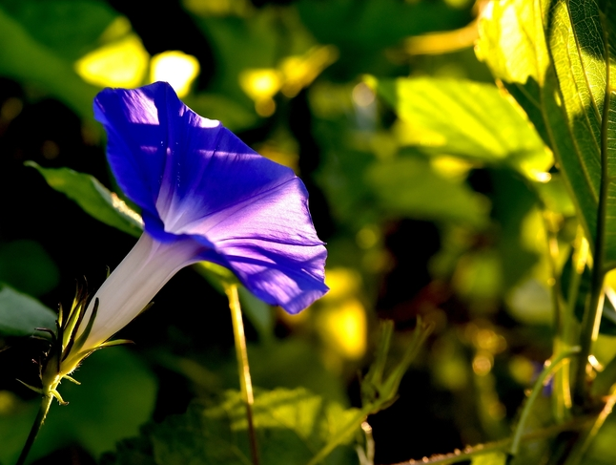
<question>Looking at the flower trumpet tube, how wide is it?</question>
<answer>5.1 centimetres</answer>
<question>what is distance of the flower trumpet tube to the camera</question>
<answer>17.8 centimetres</answer>
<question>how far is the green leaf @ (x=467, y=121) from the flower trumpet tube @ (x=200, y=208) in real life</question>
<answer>8.1 centimetres</answer>
